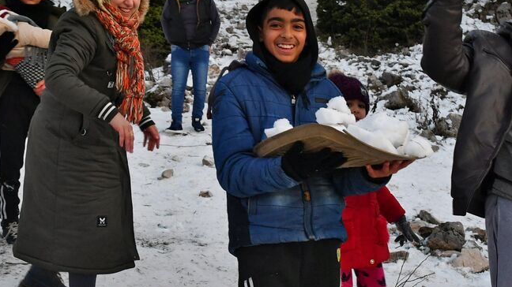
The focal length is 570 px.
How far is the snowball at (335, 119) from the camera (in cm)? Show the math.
Edges: (315, 119), (355, 120)
Real size ≈ 14.0 cm
Apparent size = √((355 − 315)² + (120 − 119)²) = 40 px
Distance from the camera = focal length × real size / apparent size = 570 × 14.0 / 40 = 199.5 cm
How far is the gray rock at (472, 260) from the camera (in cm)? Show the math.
Edges: (453, 259), (488, 269)
Real size ≈ 32.2 cm
Apparent size = √((488 − 453)² + (269 − 259)²) = 36 px
Distance from the camera = focal length × real size / apparent size = 570 × 32.2 / 36 = 509.8 cm
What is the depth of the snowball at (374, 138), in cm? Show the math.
Edges: (348, 126), (397, 152)
Real size ≈ 18.1 cm
Apparent size = √((397 − 348)² + (152 − 126)²) = 55 px
Distance from the camera = focal length × real size / apparent size = 570 × 18.1 / 55 = 187.6 cm
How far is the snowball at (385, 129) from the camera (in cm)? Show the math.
Edges: (366, 116), (406, 142)
Real size ≈ 16.6 cm
Apparent size = √((406 − 366)² + (142 − 116)²) = 48 px
Distance from the camera = focal length × real size / apparent size = 570 × 16.6 / 48 = 197.1 cm
